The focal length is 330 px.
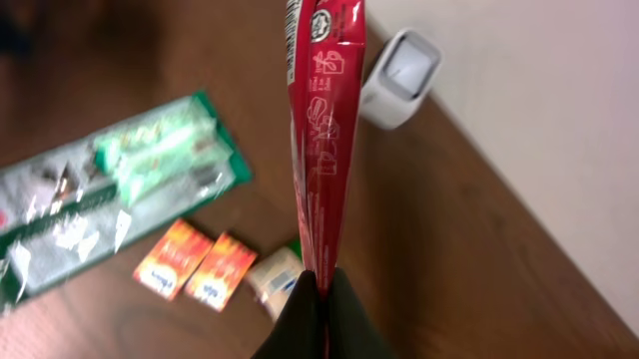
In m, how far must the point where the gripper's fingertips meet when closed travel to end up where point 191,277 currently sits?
0.323

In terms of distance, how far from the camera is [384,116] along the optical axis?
0.513 metres

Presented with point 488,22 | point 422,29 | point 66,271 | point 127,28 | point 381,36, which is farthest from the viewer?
point 381,36

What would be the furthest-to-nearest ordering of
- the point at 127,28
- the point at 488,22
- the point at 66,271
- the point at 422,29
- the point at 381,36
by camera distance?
the point at 381,36 > the point at 422,29 > the point at 488,22 > the point at 127,28 > the point at 66,271

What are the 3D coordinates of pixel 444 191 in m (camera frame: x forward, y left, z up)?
(0.559, -0.222, -0.024)

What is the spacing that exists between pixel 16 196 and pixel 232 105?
260mm

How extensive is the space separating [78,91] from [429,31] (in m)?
0.507

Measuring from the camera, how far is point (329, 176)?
82 mm

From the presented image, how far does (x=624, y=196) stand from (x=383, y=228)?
1.207ft

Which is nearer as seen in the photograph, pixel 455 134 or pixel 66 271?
pixel 66 271

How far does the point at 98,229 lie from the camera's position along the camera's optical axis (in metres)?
0.358

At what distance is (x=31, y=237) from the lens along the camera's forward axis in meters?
0.336

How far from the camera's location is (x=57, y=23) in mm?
395

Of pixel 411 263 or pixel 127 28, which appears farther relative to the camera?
pixel 411 263

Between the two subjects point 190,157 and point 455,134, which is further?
point 455,134

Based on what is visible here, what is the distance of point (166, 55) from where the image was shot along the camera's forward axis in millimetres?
435

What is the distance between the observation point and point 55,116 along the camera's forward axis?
14.75 inches

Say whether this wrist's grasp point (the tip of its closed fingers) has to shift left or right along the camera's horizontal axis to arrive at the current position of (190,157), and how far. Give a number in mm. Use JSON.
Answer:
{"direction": "left", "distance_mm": 150}

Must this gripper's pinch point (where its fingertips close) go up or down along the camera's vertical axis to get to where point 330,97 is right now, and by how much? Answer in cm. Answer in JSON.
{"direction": "up", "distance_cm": 5.5}

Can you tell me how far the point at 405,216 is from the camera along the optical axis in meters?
0.521

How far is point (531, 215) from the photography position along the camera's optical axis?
624 millimetres

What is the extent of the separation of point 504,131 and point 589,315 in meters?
0.416

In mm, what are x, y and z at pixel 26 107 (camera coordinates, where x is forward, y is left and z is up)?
(366, 331, 81)

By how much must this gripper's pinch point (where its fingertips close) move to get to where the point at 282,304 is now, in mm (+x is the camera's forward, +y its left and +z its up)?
(267, 38, -107)

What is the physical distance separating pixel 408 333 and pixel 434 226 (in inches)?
6.76

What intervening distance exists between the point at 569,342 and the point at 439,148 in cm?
43.8

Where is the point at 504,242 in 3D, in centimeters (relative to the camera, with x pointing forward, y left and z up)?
(58.6, -34.3, -11.8)
